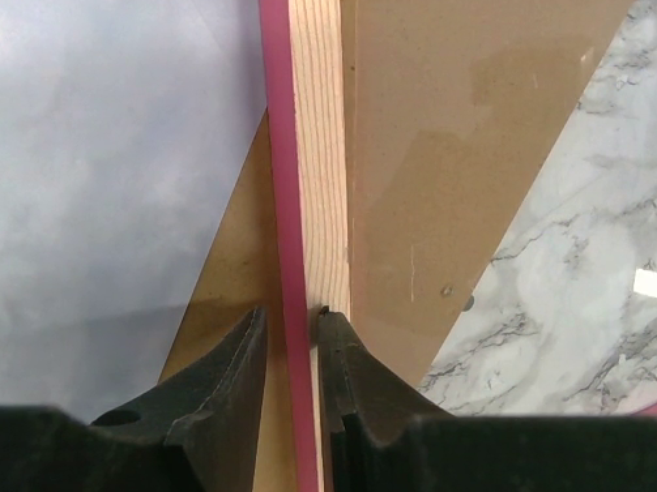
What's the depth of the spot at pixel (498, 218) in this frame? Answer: About 20.3 cm.
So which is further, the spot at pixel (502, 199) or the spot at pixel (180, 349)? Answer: The spot at pixel (502, 199).
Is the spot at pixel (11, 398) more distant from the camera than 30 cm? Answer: No.
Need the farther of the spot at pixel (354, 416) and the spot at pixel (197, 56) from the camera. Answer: The spot at pixel (197, 56).
